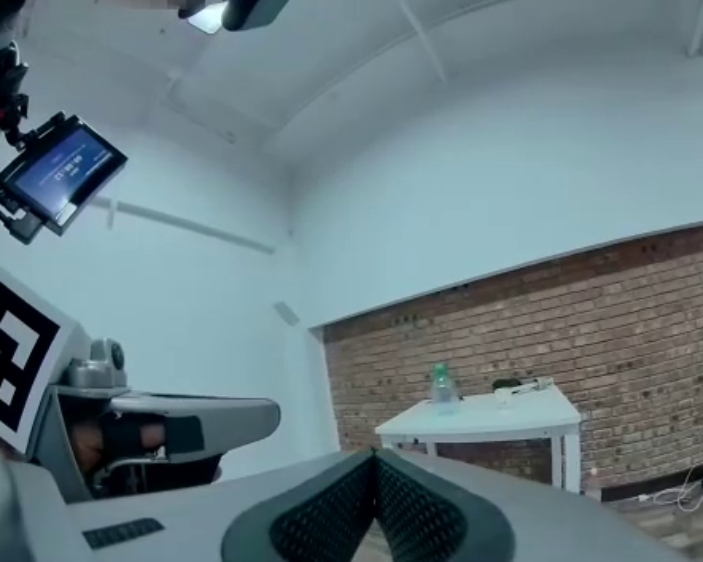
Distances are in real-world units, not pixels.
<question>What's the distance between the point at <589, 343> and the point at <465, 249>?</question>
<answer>2.8 ft.</answer>
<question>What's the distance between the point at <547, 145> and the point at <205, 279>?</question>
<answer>7.6 ft.</answer>
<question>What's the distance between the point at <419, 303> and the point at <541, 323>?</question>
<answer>2.5 ft.</answer>
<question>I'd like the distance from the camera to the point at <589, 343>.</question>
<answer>2.9 ft.</answer>
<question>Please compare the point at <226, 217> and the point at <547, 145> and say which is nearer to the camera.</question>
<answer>The point at <547, 145>.</answer>
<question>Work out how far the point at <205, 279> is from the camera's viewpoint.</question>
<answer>5.1 ft.</answer>
